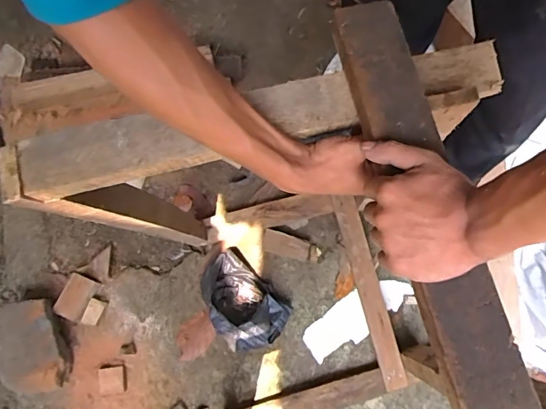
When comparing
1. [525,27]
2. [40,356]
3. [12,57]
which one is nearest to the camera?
[525,27]

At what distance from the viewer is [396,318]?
41.71 inches

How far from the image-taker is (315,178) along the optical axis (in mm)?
427

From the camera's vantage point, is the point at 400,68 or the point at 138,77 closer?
the point at 138,77

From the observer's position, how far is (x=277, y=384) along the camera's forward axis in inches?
41.52

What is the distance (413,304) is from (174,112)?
892 millimetres

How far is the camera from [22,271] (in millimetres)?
1102

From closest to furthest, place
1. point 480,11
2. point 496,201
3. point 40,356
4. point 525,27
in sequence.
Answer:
point 496,201 < point 525,27 < point 480,11 < point 40,356

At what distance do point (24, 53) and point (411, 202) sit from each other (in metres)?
1.270

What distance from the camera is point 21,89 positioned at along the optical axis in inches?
44.39

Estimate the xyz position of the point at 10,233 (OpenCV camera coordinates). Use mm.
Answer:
(-624, 67, 1134)

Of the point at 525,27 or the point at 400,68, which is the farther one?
the point at 525,27

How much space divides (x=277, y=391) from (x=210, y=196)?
49.1 cm

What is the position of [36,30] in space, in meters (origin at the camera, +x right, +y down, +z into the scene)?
(-0.648, -0.483, 1.264)

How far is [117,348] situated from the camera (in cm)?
109.4

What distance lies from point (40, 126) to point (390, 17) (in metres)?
1.041

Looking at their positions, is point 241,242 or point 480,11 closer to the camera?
point 480,11

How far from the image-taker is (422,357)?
831 millimetres

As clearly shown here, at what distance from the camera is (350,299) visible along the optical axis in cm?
106.8

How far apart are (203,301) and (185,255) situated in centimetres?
12.4

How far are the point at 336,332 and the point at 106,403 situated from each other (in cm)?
53.7

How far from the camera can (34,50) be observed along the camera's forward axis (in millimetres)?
1258

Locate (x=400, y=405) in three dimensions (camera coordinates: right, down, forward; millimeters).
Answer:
(296, 457, 1026)
